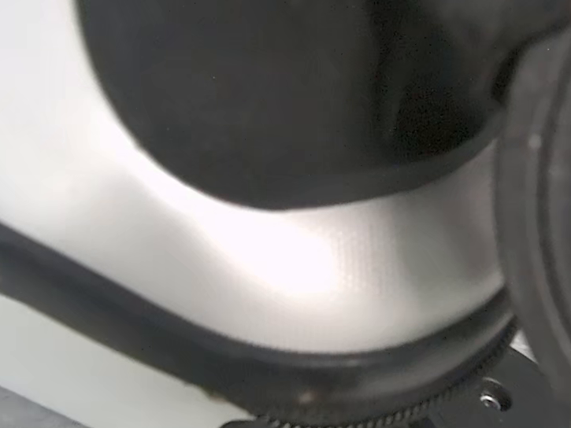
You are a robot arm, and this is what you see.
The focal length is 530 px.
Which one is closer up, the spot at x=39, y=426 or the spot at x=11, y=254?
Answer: The spot at x=11, y=254
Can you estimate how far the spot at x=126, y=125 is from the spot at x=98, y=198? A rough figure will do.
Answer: 2 cm
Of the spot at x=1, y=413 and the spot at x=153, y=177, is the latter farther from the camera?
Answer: No
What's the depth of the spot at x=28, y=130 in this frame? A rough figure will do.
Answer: 8 cm
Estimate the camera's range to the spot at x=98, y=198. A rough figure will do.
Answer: 8 cm
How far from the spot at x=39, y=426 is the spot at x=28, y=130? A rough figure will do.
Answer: 15 cm
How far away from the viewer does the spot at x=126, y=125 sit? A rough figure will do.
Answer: 7 cm
